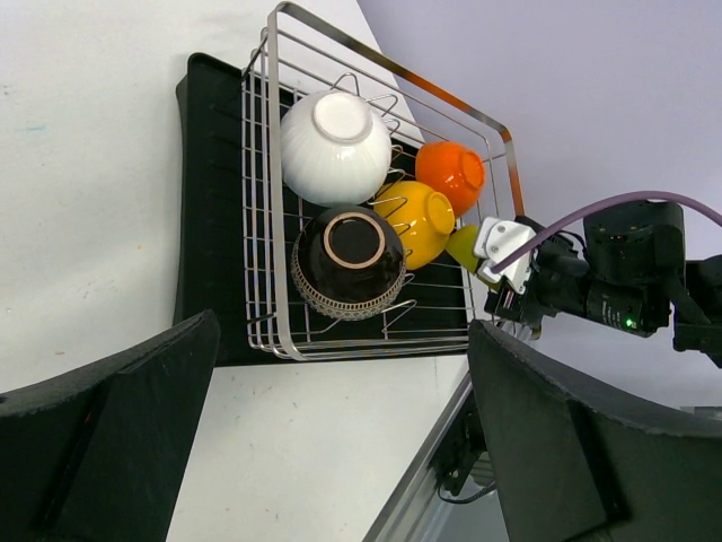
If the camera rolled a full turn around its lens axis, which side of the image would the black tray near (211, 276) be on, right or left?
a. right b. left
b
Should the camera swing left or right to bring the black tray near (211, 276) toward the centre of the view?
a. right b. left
b
